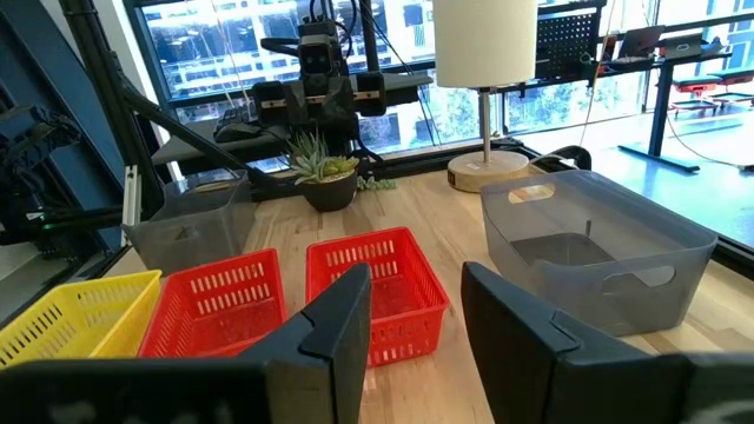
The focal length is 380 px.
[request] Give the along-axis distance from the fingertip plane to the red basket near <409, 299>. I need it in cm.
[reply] Approx. 24.5 centimetres.
